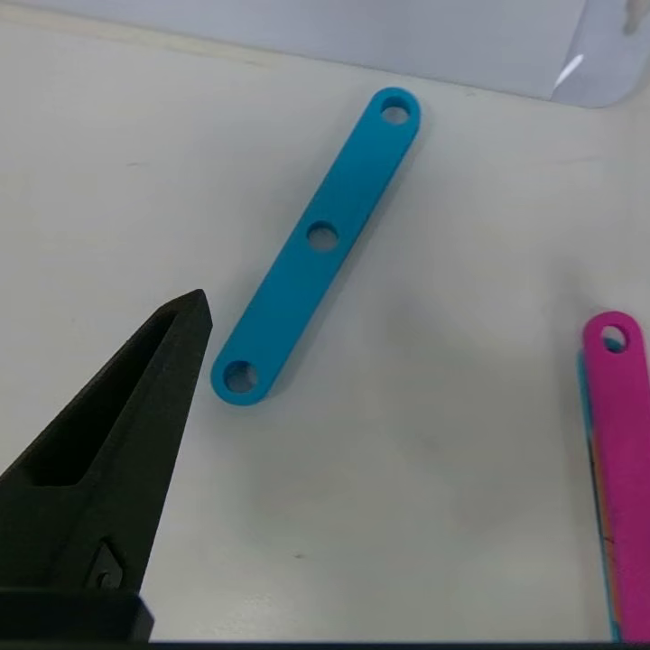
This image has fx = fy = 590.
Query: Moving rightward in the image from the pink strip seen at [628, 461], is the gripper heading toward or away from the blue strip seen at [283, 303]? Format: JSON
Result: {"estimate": "away from"}
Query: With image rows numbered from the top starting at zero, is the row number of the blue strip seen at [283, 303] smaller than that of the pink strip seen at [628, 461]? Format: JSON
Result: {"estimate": "yes"}
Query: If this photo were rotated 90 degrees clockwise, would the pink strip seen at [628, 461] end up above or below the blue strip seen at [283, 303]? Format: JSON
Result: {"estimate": "below"}
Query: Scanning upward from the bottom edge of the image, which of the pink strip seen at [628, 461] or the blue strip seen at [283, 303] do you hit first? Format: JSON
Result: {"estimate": "the pink strip"}
